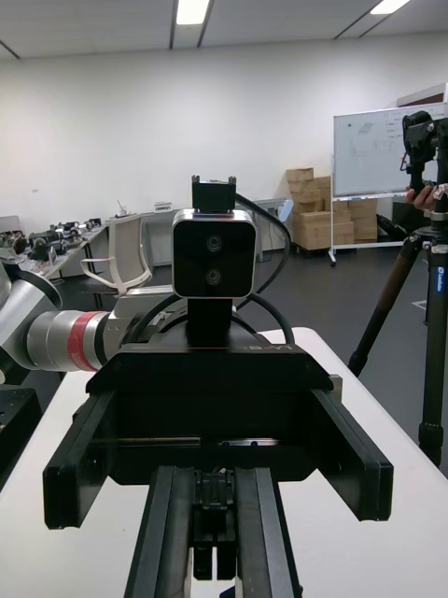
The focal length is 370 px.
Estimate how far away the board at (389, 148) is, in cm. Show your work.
True size ≈ 89.6 cm
Opposite edges: (386, 109), (394, 191)
Apparent size = sqrt((394 - 386)^2 + (191 - 109)^2) = 82 px
Distance from the camera = focal length * true size / apparent size = 370 * 89.6 / 82 = 404.3 cm
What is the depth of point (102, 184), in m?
4.79
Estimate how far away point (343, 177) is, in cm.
428.5
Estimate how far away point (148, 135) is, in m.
4.70
